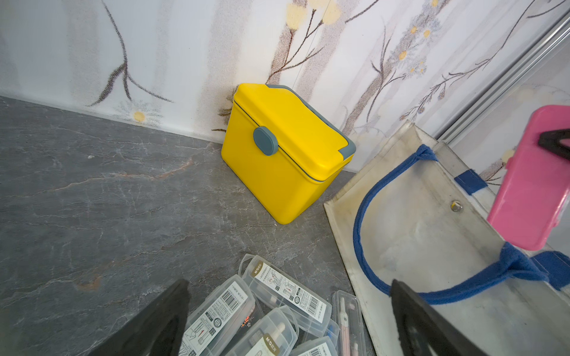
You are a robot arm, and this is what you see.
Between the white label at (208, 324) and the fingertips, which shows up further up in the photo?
The fingertips.
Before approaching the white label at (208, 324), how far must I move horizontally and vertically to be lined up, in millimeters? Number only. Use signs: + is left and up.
+79, -120
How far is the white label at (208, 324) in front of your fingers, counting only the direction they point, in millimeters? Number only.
49
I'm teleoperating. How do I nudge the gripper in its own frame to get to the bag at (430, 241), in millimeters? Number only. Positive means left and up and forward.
-173, -91, +123
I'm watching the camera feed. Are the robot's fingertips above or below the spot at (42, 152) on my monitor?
Below.
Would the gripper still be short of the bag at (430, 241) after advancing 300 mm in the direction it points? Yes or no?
No.
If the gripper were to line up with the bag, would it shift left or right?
right
